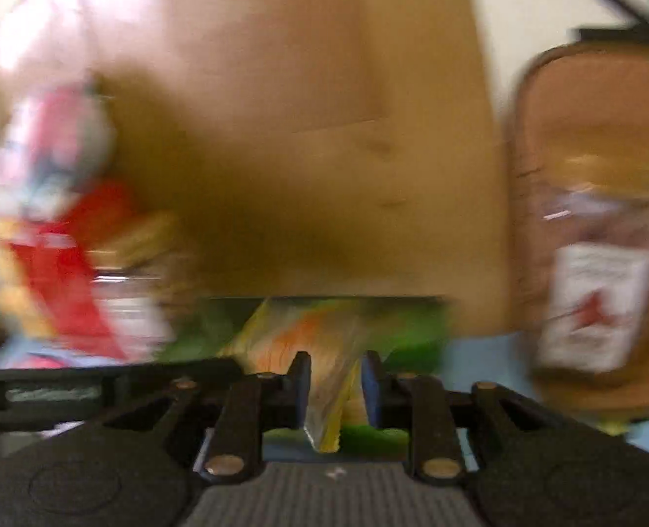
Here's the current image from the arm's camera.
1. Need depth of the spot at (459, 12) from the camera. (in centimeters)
21.6 cm
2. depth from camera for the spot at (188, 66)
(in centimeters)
31.0 cm
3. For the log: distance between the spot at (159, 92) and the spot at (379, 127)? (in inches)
9.4 in
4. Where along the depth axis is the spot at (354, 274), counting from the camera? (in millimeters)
381 mm
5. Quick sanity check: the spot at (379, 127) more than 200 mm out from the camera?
yep
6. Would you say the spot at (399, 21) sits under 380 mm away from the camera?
yep
